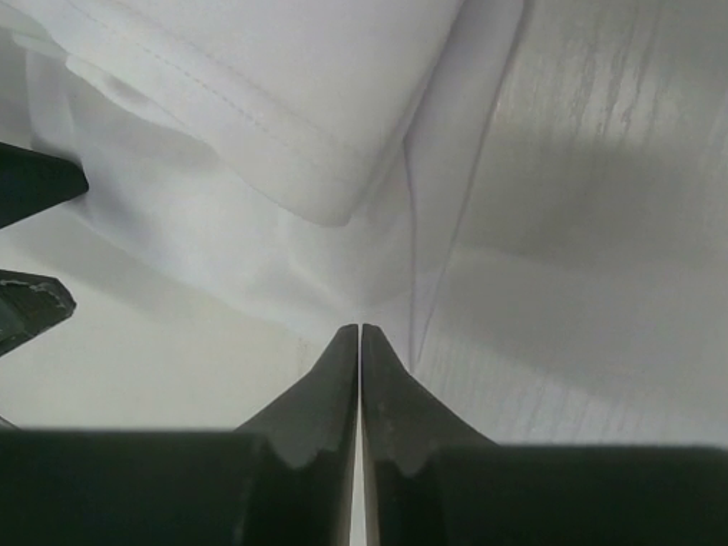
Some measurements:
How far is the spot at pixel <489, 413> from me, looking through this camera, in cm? 18.8 cm
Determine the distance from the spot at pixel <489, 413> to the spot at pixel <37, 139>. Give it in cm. 22.0 cm
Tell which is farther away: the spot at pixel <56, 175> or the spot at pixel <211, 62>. the spot at pixel <56, 175>
